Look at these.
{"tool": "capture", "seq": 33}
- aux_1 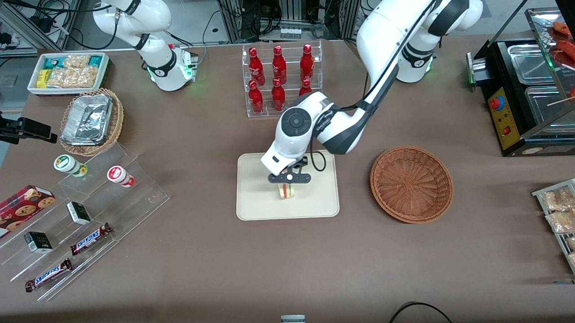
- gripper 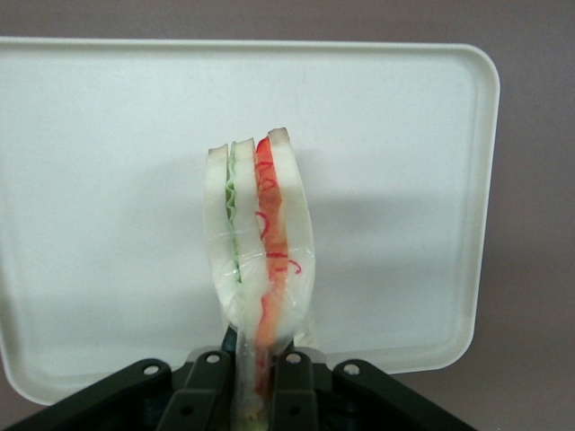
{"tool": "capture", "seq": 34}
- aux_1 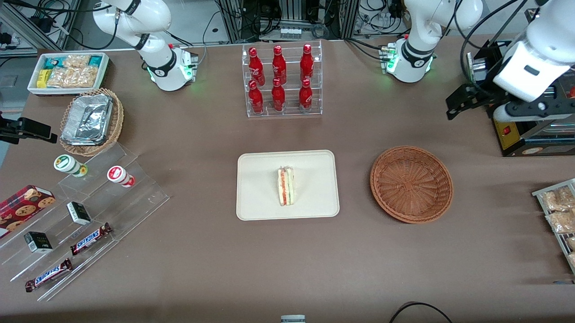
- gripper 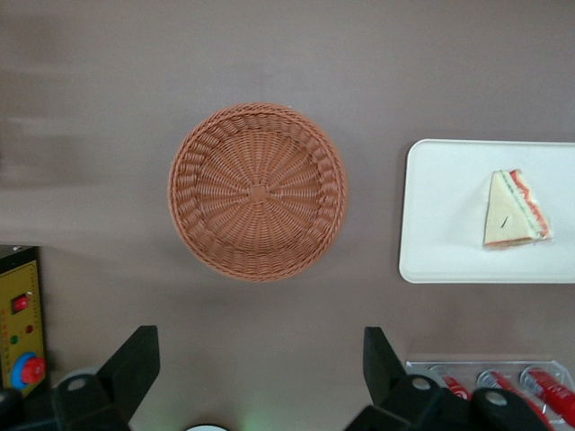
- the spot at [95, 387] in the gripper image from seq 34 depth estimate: 10cm
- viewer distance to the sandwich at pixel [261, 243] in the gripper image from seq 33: 15cm
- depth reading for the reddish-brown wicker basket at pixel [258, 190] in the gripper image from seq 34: 61cm
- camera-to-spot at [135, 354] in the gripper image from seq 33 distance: 28cm
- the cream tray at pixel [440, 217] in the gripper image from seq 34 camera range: 64cm
